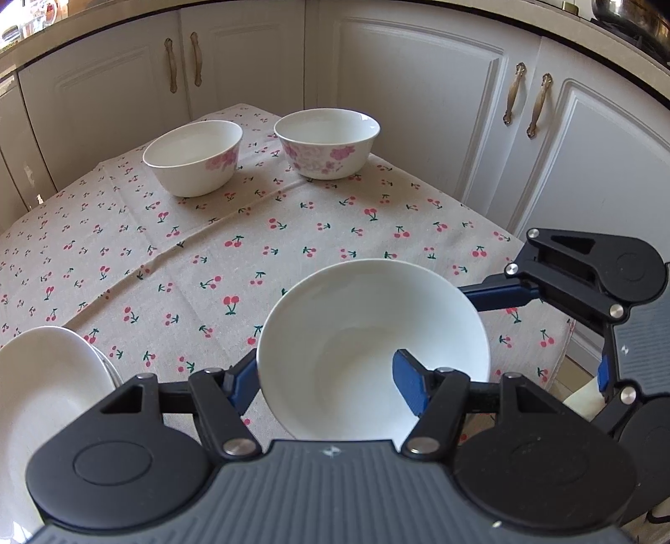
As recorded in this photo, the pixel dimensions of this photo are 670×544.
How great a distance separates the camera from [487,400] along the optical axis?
8.5cm

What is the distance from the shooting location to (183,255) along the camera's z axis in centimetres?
25.1

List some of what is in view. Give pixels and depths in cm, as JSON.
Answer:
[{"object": "white bowl", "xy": [373, 347], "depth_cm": 17.6}]

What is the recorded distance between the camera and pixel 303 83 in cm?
83.5

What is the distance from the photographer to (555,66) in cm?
35.2

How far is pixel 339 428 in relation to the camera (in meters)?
0.148

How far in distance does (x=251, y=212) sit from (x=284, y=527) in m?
0.281

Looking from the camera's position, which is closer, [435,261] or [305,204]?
[435,261]

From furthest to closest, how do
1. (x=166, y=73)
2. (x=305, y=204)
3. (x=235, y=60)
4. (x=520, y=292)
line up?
(x=235, y=60), (x=166, y=73), (x=305, y=204), (x=520, y=292)

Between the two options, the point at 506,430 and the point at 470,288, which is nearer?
the point at 506,430

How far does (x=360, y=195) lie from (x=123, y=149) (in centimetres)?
61.8

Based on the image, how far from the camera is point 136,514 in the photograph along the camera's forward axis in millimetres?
32

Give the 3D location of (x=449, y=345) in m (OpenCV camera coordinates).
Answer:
(0.064, 0.035, 0.159)

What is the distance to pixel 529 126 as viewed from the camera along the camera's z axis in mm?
472

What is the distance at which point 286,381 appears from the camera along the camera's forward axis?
145mm

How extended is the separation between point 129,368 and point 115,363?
1.5 cm

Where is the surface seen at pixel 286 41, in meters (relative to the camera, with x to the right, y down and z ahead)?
(-0.129, -0.680, 0.687)

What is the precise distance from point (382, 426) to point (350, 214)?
0.652 ft
